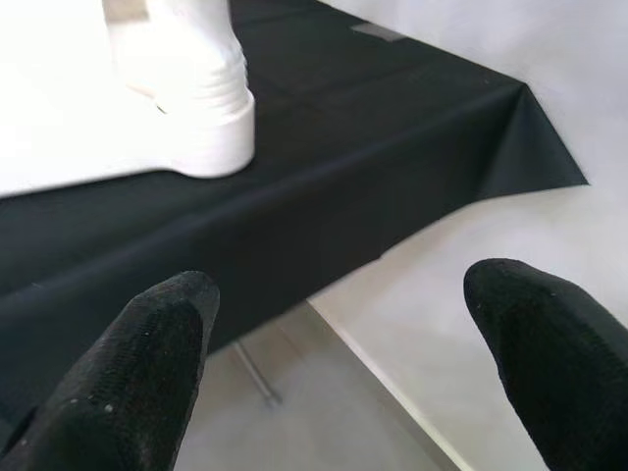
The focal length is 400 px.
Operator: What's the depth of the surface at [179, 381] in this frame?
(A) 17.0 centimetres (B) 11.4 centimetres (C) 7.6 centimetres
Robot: C
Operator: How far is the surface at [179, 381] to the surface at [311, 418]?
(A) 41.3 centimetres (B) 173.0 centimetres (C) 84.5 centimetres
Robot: C
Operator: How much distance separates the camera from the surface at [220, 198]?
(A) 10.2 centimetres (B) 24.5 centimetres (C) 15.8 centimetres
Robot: B
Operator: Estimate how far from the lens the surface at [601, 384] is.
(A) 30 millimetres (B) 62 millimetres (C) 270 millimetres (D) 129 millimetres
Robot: B
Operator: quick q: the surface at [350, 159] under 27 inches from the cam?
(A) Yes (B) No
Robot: A
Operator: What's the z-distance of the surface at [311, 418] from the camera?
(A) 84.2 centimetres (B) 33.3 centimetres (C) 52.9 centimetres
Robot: A
